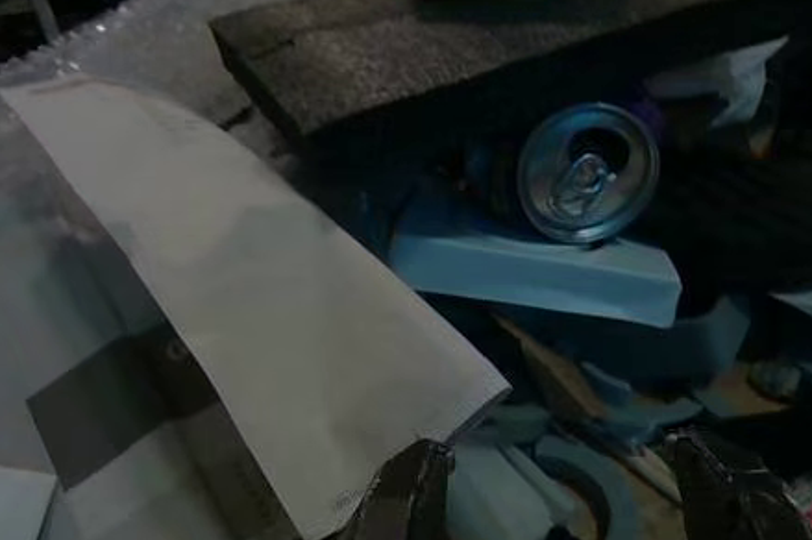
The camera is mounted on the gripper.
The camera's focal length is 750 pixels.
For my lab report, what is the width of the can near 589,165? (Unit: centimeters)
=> About 5.1 cm.
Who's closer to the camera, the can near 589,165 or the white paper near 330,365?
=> Pretty sure it's the white paper.
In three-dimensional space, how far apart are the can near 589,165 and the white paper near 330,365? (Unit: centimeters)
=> Around 13.0 cm, point to point.
